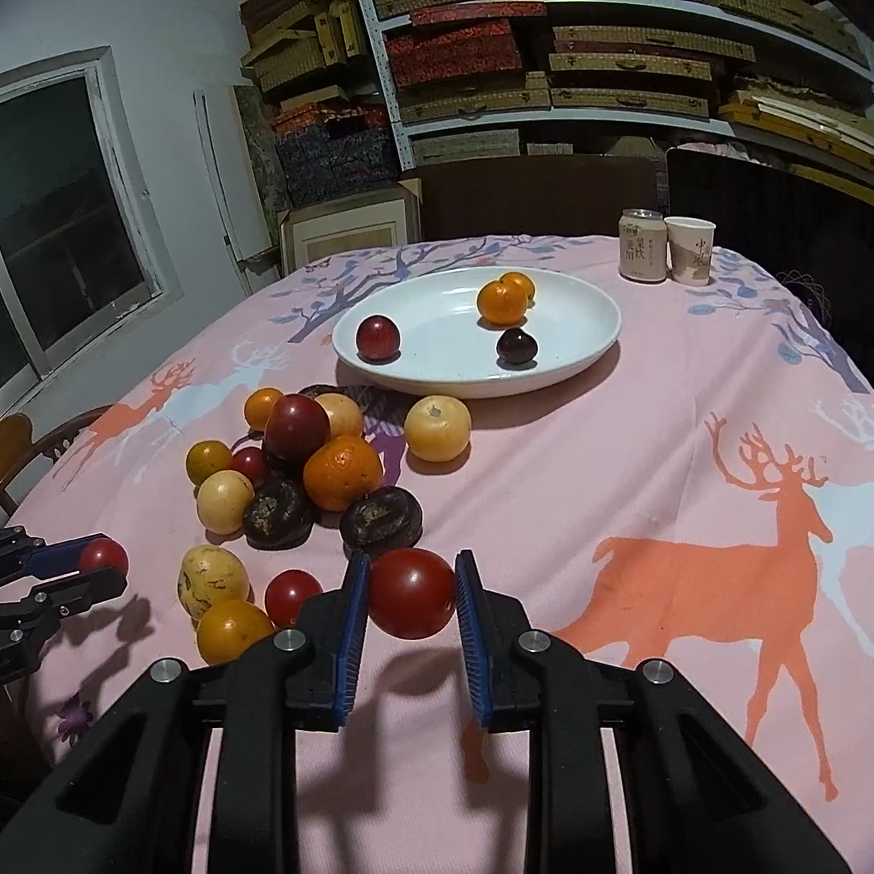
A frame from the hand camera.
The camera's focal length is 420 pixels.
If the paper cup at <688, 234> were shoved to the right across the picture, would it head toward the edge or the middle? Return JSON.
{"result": "the edge"}
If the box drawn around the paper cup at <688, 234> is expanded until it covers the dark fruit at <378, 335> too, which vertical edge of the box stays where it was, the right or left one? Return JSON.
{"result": "right"}
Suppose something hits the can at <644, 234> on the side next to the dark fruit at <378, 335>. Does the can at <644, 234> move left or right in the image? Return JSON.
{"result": "right"}
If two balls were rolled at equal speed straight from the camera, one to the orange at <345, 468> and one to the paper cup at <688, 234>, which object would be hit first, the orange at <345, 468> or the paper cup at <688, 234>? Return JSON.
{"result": "the orange"}
